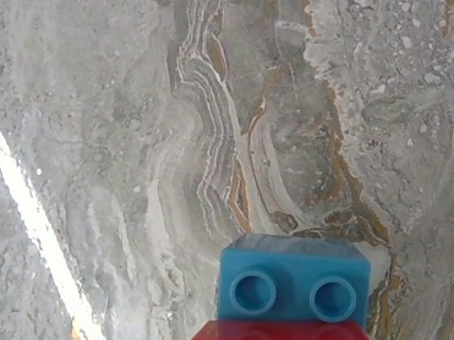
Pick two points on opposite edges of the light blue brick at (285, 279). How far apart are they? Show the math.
Physical size ≈ 2.9 cm
Opposite edges: (218, 275), (370, 285)
Size in the image = √((370 − 218)² + (285 − 275)²) = 152 px
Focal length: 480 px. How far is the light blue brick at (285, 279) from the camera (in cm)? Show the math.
Distance from the camera = focal length × physical size ÷ size in the image = 480 × 2.9 ÷ 152 = 9.2 cm
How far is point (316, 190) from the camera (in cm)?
17.6
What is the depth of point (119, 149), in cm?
17.9
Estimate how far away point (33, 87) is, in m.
0.180
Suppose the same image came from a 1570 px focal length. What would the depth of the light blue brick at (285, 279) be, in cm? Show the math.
Distance from the camera = focal length × physical size ÷ size in the image = 1570 × 2.9 ÷ 152 = 30.0 cm
